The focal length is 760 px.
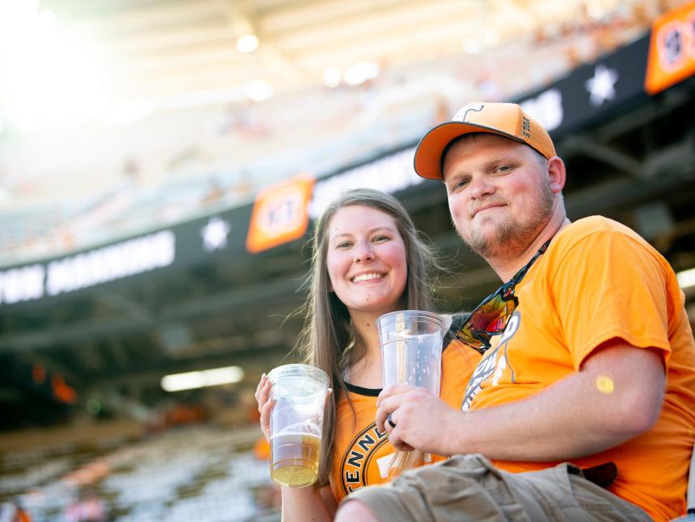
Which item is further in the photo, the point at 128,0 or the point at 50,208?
the point at 128,0

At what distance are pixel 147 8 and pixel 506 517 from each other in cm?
2057

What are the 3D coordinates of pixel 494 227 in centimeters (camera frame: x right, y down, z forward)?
(31, -7, 162)

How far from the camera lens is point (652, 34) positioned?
21.6 feet

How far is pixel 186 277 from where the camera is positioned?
40.8 ft

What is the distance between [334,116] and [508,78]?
150 inches

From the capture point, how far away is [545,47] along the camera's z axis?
11060 millimetres

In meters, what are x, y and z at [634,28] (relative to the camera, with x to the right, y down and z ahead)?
(3.68, -2.99, 9.75)

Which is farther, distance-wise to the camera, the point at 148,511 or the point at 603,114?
the point at 148,511

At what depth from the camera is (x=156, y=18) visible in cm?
2014

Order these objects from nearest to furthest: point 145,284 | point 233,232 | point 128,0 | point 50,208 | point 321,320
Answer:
point 321,320
point 233,232
point 145,284
point 50,208
point 128,0

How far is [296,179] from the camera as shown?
9421 mm

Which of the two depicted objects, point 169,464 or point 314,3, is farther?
point 314,3

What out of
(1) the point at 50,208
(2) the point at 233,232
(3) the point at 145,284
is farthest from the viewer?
(1) the point at 50,208

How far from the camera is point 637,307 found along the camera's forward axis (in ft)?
4.16

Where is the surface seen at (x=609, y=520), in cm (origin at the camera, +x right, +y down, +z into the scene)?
(43, 42, 124)

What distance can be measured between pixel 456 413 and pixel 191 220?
9304 mm

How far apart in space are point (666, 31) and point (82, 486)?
10.8 meters

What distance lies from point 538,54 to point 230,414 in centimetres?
1042

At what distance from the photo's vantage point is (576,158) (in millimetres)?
9746

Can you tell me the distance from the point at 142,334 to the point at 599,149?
10.2m

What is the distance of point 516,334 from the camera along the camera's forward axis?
1472 mm

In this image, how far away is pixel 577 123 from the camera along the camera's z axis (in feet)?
23.5
